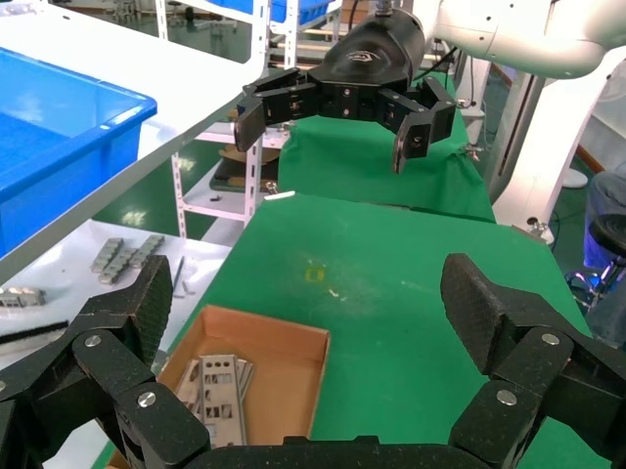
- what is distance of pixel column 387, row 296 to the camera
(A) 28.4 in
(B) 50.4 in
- A
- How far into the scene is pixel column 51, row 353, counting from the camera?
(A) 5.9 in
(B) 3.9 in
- B
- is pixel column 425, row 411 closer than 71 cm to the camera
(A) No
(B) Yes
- B
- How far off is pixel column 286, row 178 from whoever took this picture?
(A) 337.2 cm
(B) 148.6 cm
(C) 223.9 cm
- B
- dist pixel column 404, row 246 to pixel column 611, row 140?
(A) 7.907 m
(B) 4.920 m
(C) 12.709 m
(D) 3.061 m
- D
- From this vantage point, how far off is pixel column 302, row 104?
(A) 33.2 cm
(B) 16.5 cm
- A
